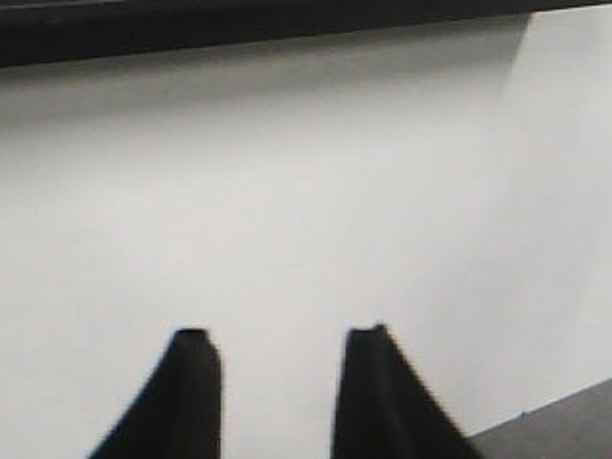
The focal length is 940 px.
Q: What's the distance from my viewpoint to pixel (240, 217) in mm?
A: 471 mm
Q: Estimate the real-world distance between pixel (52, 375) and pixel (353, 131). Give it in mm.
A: 190 mm
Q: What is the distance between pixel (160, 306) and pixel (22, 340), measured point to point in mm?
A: 67 mm
